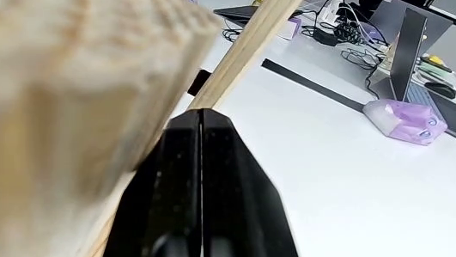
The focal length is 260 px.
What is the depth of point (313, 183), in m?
0.362
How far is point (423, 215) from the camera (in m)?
0.379
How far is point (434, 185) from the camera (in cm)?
45.5
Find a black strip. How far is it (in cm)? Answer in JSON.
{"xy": [269, 64], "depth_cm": 67.7}
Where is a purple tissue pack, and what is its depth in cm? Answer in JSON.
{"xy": [402, 120], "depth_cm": 53.8}
